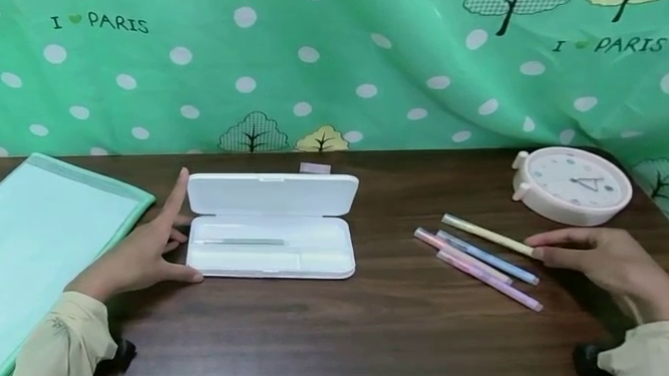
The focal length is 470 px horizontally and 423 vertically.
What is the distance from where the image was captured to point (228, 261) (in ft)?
1.85

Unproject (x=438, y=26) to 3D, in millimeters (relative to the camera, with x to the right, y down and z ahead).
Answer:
(108, -194, 543)

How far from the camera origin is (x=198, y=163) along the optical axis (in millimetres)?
722

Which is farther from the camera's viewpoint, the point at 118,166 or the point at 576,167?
the point at 576,167

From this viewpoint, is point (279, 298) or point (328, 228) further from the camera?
point (328, 228)

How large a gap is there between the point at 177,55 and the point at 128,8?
0.267 feet

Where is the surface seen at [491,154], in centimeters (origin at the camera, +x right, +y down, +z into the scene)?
(22.9, -5.7, 78.5)

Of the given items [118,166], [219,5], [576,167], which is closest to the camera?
[219,5]

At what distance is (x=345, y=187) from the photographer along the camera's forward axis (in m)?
0.59

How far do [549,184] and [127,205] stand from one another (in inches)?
21.96

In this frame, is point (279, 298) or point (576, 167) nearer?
point (279, 298)

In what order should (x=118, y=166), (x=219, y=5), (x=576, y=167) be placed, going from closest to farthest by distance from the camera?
(x=219, y=5) → (x=118, y=166) → (x=576, y=167)

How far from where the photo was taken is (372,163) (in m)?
0.72

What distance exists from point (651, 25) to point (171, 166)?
616 millimetres

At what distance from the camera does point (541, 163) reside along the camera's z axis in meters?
0.73

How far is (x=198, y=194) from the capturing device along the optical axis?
0.60 metres

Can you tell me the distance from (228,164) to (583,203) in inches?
18.74

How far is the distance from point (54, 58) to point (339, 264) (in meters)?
0.45

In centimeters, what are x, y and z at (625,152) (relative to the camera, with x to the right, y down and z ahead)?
(39.1, -5.7, 76.4)

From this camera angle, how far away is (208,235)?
582 millimetres

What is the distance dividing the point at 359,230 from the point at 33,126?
0.49m

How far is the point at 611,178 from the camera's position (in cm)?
71.8

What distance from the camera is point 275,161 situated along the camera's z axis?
74.4cm
